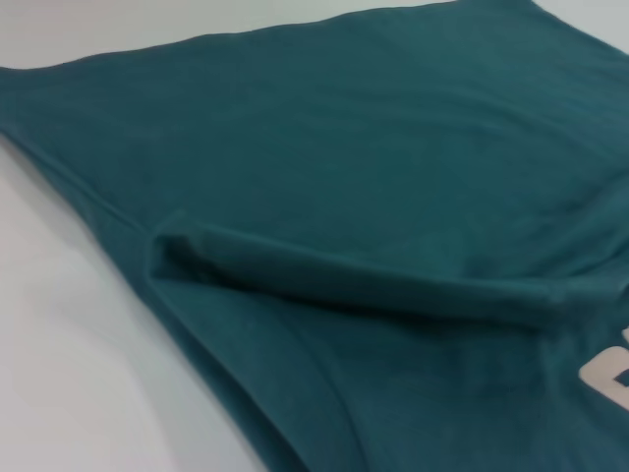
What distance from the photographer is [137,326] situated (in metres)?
0.280

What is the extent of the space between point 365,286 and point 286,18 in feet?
1.157

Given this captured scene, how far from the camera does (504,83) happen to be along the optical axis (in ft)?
1.631

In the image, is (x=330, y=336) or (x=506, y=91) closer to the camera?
(x=330, y=336)

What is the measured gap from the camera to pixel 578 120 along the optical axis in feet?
1.514

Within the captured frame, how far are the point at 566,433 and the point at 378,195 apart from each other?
0.561ft

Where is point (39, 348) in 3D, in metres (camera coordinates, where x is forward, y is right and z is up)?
(0.266, -0.118, -0.048)

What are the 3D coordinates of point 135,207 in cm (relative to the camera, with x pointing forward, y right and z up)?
(33.9, -9.7, 1.8)

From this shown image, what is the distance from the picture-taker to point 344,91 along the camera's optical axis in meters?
0.462

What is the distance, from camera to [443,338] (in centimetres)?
28.8

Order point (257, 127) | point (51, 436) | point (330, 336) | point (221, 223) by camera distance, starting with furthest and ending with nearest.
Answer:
point (257, 127), point (221, 223), point (330, 336), point (51, 436)

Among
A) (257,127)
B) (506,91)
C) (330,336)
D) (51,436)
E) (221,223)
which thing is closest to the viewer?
(51,436)

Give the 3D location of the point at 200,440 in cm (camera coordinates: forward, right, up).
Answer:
(24.1, -4.3, -8.0)

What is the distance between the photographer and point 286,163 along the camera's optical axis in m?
0.385

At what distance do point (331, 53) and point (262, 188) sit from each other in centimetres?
19.8

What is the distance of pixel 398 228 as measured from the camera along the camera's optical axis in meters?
0.347

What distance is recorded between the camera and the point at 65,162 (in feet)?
1.194

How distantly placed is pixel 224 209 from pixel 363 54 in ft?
0.782

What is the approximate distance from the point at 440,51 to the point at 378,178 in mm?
208

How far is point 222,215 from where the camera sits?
34.0cm

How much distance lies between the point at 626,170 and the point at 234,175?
268 mm

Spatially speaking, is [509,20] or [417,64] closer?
[417,64]

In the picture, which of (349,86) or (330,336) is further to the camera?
(349,86)
